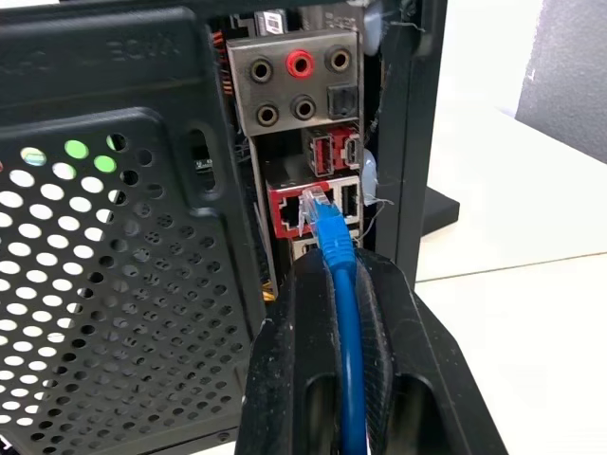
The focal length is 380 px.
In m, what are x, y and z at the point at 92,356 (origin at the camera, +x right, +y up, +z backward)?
(-0.075, -0.047, -0.134)

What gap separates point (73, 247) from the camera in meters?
0.111

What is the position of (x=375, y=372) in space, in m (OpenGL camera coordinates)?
(0.013, -0.025, -0.064)

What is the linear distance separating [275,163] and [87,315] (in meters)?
0.081

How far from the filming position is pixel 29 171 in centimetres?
9.7

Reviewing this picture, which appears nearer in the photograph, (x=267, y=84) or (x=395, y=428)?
(x=395, y=428)

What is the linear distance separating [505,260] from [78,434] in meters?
0.272

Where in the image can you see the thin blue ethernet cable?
(346, 361)

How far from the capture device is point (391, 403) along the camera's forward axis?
0.060 m

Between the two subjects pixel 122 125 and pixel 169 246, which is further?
pixel 169 246

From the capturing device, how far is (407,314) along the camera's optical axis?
68 mm

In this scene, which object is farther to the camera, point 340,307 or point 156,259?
point 156,259

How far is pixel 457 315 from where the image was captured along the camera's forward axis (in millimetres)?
230

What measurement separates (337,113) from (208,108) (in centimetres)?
3.8

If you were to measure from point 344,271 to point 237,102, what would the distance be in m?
0.057

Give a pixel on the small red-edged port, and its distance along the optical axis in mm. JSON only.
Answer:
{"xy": [292, 210], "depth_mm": 127}

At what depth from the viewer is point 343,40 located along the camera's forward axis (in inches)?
4.10

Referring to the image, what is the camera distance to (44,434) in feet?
0.479

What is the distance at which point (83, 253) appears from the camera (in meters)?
0.113
